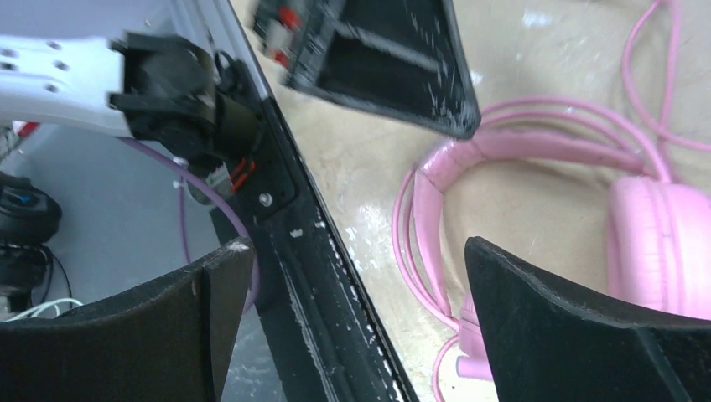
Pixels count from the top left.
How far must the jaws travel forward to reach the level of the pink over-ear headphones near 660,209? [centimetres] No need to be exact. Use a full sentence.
Measured along the approach axis, the fingertips are short of the pink over-ear headphones near 660,209 by 3 centimeters.
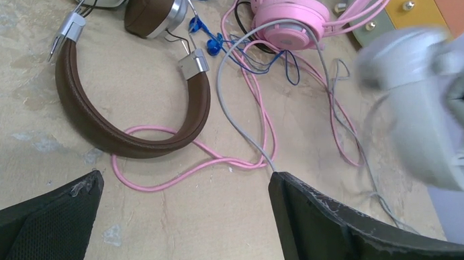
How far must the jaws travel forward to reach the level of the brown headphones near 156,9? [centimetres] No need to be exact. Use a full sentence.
Measured along the approach axis, the fingertips are short of the brown headphones near 156,9 by 19 centimeters.
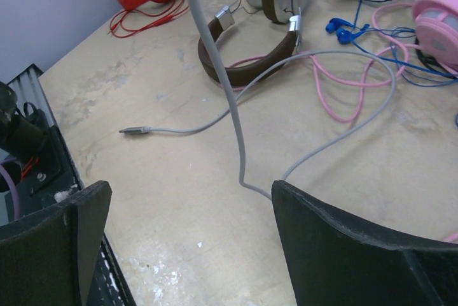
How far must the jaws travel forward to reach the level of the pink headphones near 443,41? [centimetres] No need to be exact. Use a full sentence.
Measured along the approach axis, the fingertips are short of the pink headphones near 443,41 by 17 centimeters.
